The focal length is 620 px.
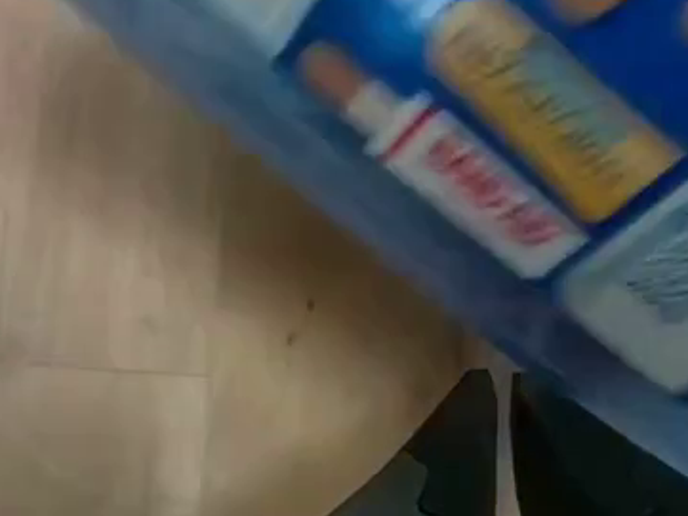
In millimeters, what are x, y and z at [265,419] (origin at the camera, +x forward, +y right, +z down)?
(92, -11, 24)

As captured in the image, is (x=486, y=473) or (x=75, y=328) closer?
(x=486, y=473)

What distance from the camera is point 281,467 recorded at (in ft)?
0.298

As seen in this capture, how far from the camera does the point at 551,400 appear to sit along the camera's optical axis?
8.5 cm

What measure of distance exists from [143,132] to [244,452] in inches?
2.06

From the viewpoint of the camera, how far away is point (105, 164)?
0.101m

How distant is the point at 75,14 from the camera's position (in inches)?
4.23

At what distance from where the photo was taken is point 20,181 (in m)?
0.096

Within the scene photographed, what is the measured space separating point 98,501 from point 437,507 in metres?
0.046

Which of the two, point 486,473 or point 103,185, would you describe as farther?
point 103,185

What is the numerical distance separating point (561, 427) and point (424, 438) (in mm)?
18

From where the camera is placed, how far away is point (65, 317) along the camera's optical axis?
91mm

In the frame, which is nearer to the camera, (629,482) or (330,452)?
(629,482)

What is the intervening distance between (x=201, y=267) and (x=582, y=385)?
62mm

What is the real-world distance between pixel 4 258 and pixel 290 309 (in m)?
0.039

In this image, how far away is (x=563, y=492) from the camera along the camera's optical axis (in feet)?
0.220

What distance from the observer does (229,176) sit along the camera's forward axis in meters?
0.107

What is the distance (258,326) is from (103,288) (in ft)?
0.072

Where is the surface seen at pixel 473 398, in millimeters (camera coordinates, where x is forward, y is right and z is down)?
(88, 19, 21)

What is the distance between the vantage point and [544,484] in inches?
2.98

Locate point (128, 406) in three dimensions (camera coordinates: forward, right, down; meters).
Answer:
(0.086, -0.028, 0.020)
